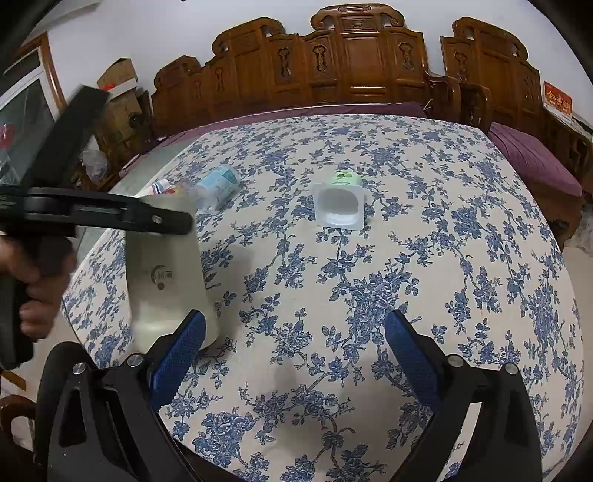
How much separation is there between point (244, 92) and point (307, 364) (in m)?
1.596

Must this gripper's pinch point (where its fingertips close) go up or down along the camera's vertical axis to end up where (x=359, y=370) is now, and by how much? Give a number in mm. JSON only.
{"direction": "down", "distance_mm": 70}

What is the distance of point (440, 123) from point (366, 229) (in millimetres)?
513

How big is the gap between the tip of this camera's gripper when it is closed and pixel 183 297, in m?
0.104

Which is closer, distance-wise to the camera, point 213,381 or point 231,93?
point 213,381

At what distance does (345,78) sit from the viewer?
3.252 ft

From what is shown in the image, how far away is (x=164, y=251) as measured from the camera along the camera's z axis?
0.553ft

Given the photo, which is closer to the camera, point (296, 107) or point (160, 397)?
point (160, 397)

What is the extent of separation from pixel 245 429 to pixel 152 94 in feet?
7.742

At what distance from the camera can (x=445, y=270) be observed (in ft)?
0.713

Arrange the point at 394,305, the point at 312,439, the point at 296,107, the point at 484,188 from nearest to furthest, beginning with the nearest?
the point at 312,439 < the point at 394,305 < the point at 484,188 < the point at 296,107

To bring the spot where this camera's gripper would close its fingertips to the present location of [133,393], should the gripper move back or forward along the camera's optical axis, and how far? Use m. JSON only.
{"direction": "back", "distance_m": 0.079}

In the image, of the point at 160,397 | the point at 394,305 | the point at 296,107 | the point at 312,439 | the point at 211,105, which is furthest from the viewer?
the point at 211,105

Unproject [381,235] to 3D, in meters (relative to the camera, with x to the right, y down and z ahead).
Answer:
(0.107, -0.018, 0.270)

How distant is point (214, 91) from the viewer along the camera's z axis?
50.28 inches

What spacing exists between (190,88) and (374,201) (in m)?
1.789

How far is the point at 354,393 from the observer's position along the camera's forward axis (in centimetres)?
16.3

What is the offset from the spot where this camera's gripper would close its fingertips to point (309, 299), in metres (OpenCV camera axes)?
(0.014, 0.014, 0.104)

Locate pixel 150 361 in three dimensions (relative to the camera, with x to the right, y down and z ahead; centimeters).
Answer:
(-5.8, 4.4, 7.0)

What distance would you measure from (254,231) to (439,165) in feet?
1.178

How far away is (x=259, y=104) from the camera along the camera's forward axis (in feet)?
4.125

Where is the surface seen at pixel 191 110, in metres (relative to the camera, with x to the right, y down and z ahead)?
(-0.825, -1.104, 1.425)

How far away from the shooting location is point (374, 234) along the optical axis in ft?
0.896

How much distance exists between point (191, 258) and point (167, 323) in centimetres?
6.1

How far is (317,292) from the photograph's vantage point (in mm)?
237

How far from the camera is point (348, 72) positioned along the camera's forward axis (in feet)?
3.173
